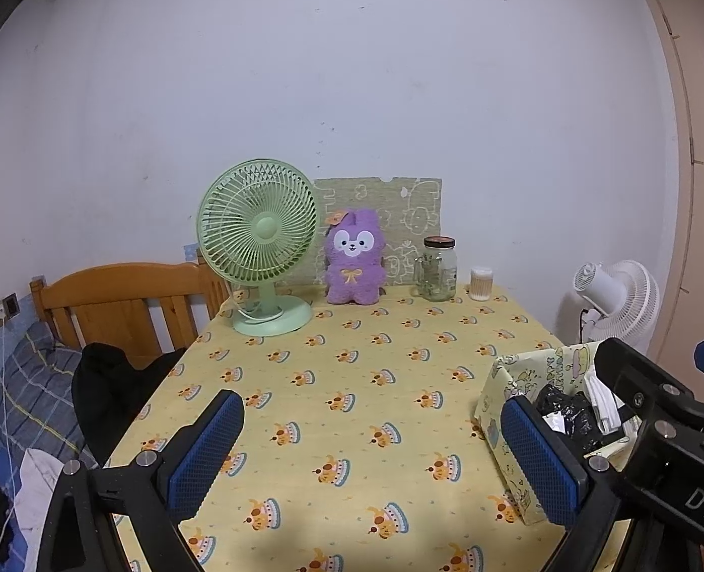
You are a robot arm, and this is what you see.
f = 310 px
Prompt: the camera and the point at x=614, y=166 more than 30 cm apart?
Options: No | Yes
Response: Yes

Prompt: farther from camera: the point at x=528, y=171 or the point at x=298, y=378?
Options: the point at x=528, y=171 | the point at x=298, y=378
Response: the point at x=528, y=171

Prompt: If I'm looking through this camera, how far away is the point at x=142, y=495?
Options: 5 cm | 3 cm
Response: 5 cm

